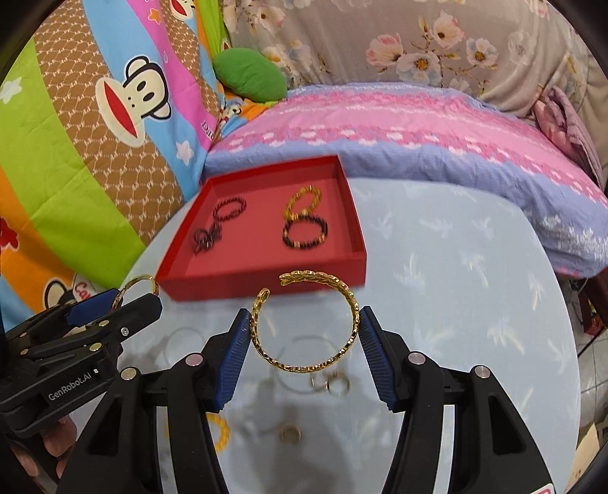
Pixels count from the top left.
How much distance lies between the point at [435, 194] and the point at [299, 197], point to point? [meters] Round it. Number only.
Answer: 0.23
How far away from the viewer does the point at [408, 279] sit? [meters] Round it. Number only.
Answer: 0.24
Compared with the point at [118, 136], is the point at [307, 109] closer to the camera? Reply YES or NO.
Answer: NO
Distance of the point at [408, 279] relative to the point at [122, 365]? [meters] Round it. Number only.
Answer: 0.37
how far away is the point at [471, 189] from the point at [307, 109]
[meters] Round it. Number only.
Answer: 0.57
